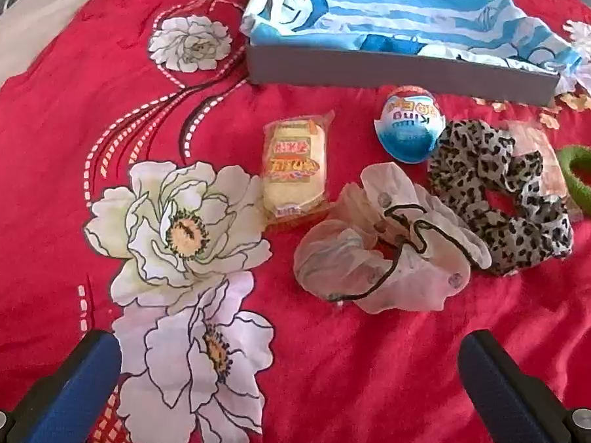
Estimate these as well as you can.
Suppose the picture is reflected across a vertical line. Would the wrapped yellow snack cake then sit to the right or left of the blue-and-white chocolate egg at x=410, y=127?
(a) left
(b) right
b
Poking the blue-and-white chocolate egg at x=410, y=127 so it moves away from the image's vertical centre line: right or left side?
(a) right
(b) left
b
